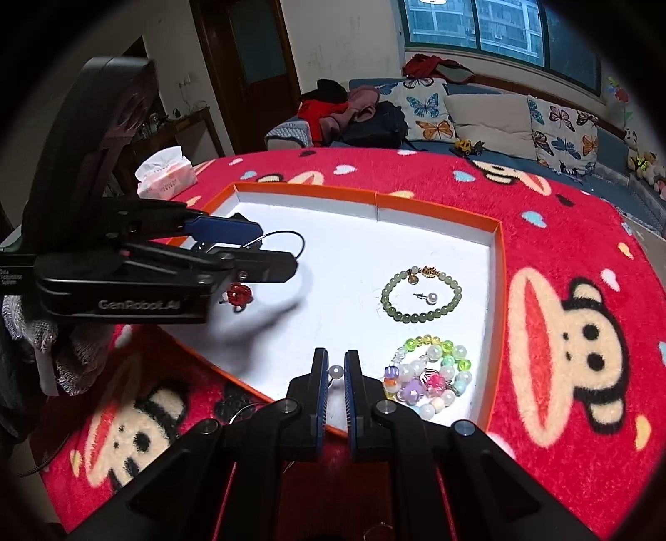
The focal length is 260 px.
### For the spot at pixel (305, 232) and the spot at pixel (323, 472), how much farther from the camera is the first?
Behind the spot at pixel (323, 472), at a greater camera distance, sits the spot at pixel (305, 232), by 12.6 cm.

### How far does the spot at pixel (323, 472) sit from the spot at pixel (469, 170)?
The spot at pixel (323, 472) lies at a distance from the spot at pixel (469, 170) of about 37.3 cm.

### Say how much deeper the spot at pixel (218, 228) sits than the spot at pixel (263, 455).
Relative to the spot at pixel (263, 455), the spot at pixel (218, 228) is further back by 11.3 cm.

### Is the distance from the camera to the spot at pixel (320, 86) greater than the distance to the spot at pixel (309, 196)? (yes/no)
Yes

### Please compute the straight-line distance between the spot at pixel (309, 196) and the spot at pixel (263, 455).
Measured point to point, the spot at pixel (309, 196) and the spot at pixel (263, 455) are 24.3 cm apart.

### depth of the spot at pixel (469, 170)
From the viewpoint of this photo, the spot at pixel (469, 170) is 29.3 cm away.

